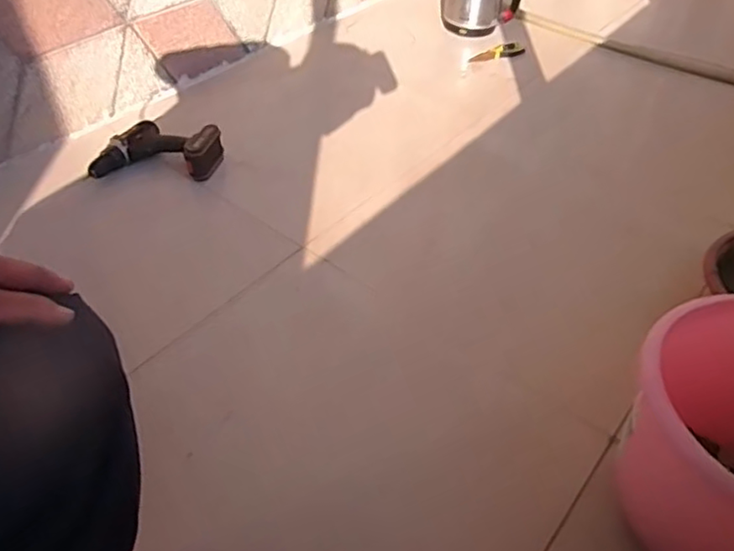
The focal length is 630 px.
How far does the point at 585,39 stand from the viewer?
5.738 feet

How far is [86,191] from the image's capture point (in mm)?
1189

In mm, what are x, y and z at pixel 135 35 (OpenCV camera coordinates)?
(-494, -512, 1347)

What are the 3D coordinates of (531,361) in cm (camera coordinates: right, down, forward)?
(26.5, 13.9, 101.8)

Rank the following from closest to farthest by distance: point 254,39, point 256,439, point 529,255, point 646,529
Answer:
point 646,529
point 256,439
point 529,255
point 254,39

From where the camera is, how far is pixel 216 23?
1486 millimetres

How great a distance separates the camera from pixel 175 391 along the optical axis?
36.71 inches

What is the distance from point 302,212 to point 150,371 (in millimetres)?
407

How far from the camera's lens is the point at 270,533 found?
789 mm

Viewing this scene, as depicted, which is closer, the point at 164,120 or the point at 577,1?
the point at 164,120

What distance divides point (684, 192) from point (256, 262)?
3.070 ft

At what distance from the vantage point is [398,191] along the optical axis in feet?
4.14

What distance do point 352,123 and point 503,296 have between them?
55.6 centimetres

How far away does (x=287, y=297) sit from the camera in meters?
1.06

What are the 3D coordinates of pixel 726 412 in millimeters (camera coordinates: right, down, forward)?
(442, 169, 778)

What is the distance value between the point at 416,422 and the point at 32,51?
999 mm

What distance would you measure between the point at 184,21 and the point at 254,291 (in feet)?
2.40

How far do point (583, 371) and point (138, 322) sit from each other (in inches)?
27.99

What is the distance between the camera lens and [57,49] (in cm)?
123.5

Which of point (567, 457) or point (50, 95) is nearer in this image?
point (567, 457)

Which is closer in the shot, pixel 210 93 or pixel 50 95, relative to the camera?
pixel 50 95

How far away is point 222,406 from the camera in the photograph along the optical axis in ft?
3.05

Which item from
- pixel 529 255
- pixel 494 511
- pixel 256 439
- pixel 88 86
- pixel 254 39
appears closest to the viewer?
pixel 494 511
